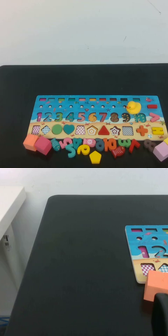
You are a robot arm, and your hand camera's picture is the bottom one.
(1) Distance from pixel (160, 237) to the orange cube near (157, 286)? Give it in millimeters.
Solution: Around 179 mm, point to point.
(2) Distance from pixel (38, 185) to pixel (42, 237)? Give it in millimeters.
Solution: Around 237 mm, point to point.
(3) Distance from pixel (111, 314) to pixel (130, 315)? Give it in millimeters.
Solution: Around 29 mm, point to point.
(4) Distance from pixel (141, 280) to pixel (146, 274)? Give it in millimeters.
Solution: Around 19 mm, point to point.
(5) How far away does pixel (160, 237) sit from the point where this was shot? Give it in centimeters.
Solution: Somewhere near 47.1 cm.
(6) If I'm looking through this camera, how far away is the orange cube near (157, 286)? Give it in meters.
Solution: Around 0.323 m.
